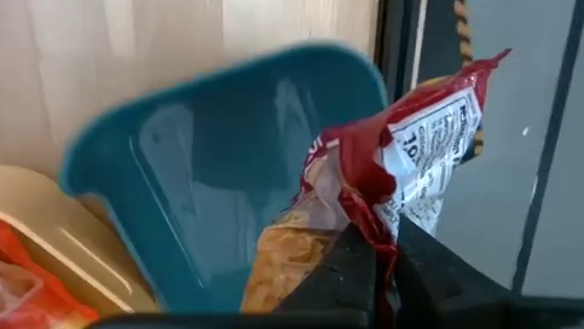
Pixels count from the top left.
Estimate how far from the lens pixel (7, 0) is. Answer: 19.8 centimetres
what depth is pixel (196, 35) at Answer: 22.4 centimetres
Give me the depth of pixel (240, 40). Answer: 23.1 centimetres
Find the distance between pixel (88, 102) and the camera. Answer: 22.1 centimetres
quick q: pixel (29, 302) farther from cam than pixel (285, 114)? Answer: No
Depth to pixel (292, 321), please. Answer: 3.5 centimetres
